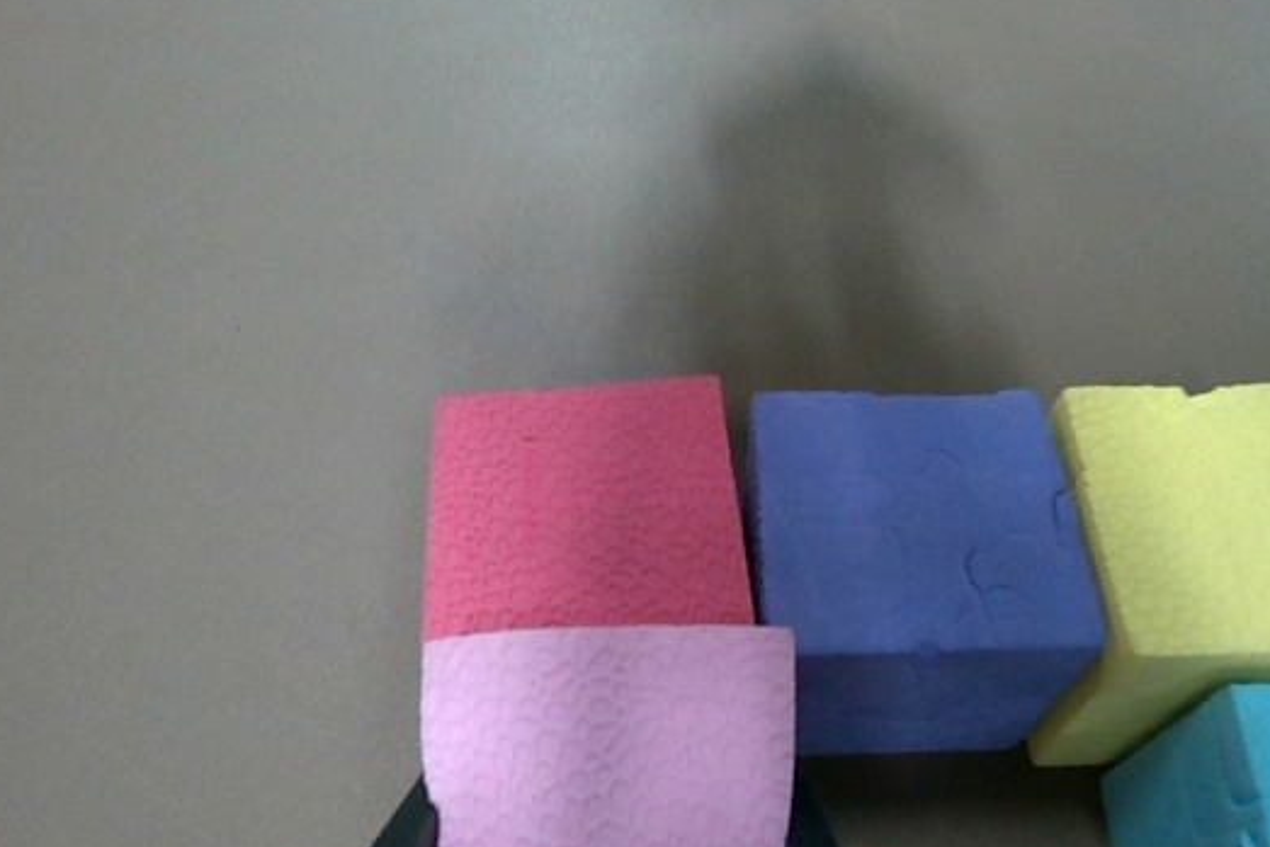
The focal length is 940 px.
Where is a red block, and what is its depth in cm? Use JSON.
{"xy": [581, 510], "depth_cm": 18.0}
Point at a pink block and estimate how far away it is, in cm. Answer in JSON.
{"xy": [605, 840], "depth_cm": 13.4}
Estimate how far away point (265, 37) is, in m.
0.375
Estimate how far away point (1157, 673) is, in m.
0.164
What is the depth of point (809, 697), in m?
0.183
